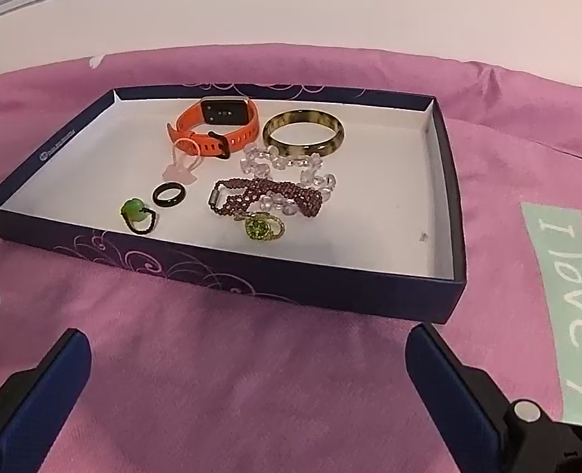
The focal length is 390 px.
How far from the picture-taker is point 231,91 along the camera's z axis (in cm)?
31.4

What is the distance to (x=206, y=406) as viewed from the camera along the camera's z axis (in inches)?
5.87

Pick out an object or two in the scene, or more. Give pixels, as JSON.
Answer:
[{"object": "ring", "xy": [262, 227]}]

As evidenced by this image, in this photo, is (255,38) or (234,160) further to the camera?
(255,38)

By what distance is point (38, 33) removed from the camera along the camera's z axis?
395 mm

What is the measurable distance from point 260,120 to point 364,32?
142mm

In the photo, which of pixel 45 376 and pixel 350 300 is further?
pixel 350 300

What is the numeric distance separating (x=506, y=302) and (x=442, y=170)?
0.304ft

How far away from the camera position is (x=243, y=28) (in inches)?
14.04

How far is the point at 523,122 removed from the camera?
318 millimetres

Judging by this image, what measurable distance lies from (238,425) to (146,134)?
25.8 centimetres

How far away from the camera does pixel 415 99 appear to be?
283 millimetres

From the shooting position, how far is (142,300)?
19.0 cm

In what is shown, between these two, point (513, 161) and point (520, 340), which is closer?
point (520, 340)

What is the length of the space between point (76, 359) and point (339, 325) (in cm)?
11.8

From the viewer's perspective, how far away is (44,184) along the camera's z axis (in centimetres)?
26.1

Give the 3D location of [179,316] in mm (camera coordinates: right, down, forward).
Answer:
(-54, 40, 184)

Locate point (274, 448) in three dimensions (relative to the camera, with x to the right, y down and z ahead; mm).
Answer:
(-5, 83, 136)
